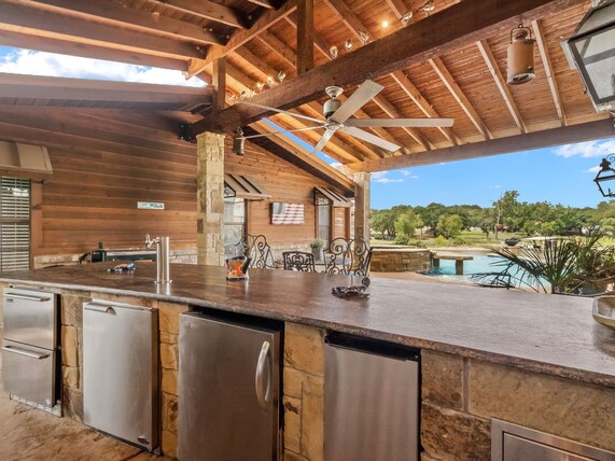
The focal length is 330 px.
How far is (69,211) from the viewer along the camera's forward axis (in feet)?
17.1

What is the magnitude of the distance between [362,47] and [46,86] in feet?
11.6

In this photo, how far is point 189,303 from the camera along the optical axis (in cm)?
179

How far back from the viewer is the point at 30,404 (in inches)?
103

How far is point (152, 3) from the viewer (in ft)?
13.5

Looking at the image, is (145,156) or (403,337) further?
(145,156)

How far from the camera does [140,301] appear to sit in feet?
6.73

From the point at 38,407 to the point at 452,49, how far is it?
179 inches

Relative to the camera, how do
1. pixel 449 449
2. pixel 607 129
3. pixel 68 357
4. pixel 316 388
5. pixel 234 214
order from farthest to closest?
pixel 234 214, pixel 607 129, pixel 68 357, pixel 316 388, pixel 449 449

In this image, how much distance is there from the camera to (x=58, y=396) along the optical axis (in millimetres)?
2437

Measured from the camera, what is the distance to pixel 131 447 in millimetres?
2114

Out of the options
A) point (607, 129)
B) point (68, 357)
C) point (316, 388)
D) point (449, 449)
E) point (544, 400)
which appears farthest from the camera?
point (607, 129)

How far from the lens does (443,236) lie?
43.1ft

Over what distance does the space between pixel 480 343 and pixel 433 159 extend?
21.9ft

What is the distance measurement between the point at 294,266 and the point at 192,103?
2.99 m

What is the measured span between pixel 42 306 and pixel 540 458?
2.96 meters

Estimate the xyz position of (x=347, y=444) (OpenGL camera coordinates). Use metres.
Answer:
(0.16, -0.84, -1.31)

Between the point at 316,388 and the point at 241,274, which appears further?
the point at 241,274

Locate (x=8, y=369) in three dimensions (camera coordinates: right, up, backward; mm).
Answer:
(-2311, -1079, -2657)

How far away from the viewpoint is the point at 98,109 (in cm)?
548

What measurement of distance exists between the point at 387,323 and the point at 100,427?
2.07 m

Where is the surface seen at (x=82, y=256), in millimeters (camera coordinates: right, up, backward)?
(-3223, -379, -4893)

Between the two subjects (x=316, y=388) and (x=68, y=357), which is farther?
(x=68, y=357)
